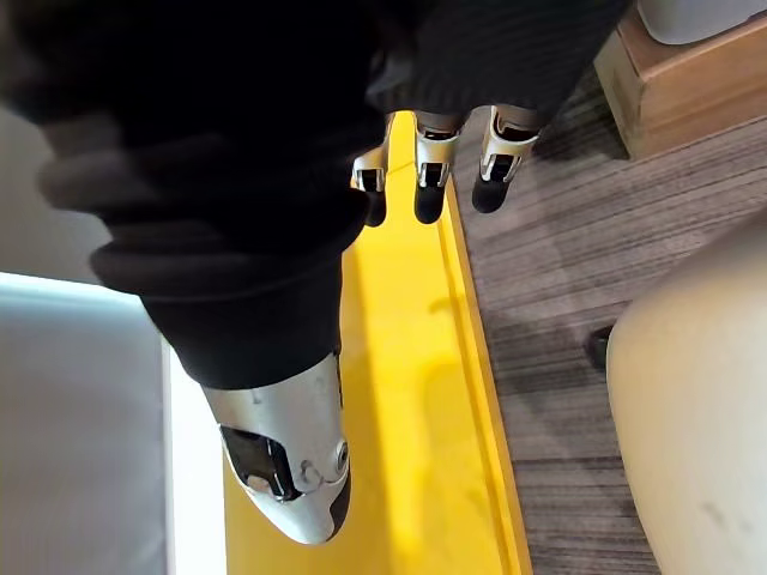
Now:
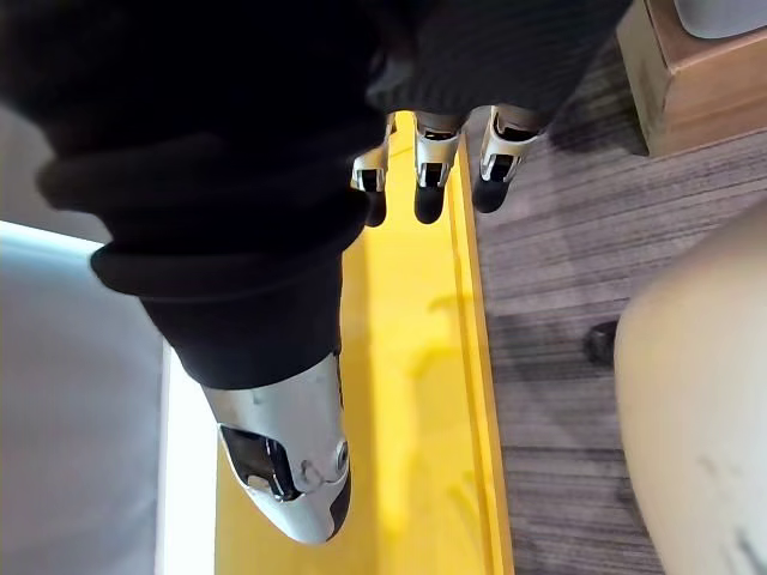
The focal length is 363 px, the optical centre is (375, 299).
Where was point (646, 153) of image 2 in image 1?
[627, 157]
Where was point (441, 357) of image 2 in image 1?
[443, 374]
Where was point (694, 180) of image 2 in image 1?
[677, 180]
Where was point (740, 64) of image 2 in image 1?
[709, 65]
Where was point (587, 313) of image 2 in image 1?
[586, 319]
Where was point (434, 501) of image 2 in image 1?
[447, 523]
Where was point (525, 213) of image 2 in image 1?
[514, 223]
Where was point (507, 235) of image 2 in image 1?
[499, 246]
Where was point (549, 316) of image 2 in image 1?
[548, 324]
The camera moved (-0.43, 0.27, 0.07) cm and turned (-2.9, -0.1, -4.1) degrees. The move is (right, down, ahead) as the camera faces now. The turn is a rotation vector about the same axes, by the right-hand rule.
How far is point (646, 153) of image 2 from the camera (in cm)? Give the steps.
Same point in image 1: (627, 157)
Lens distortion: small
Corrected for the turn = (627, 157) rotated by (2.9, 0.1, 4.1) degrees = (643, 154)
Disparity in x = 643 - 646 = -3 px, too small to triangulate
Estimated depth: about 54.9 cm
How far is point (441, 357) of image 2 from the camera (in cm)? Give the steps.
Same point in image 1: (443, 374)
Lens distortion: small
Corrected for the turn = (443, 374) rotated by (2.9, 0.1, 4.1) degrees = (438, 360)
Disparity in x = 438 - 441 = -3 px, too small to triangulate
Estimated depth: about 44.2 cm
